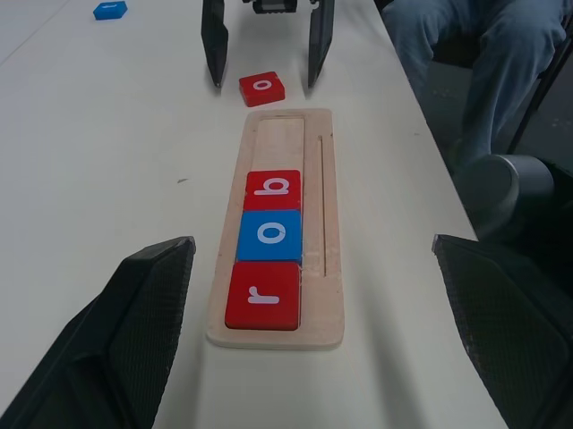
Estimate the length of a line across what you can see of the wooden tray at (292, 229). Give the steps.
Real size ~ 5.8 cm
Opposite edges: (223, 229), (337, 229)
Size in pixels = 337 - 223 = 114 px
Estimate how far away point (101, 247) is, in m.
0.186
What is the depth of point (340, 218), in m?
0.188
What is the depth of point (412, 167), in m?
0.211
